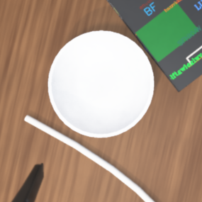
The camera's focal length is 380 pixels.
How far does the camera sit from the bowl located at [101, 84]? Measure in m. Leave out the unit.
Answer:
0.398
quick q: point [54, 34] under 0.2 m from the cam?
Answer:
Nope
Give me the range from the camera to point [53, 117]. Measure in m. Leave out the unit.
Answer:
0.410
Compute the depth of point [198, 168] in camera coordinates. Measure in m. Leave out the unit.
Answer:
0.383
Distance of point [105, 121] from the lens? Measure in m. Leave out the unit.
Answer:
0.390
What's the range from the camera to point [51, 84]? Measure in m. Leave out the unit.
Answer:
0.384
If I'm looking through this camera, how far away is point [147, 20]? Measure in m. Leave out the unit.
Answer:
0.376
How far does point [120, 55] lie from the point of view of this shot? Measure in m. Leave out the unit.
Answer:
0.392
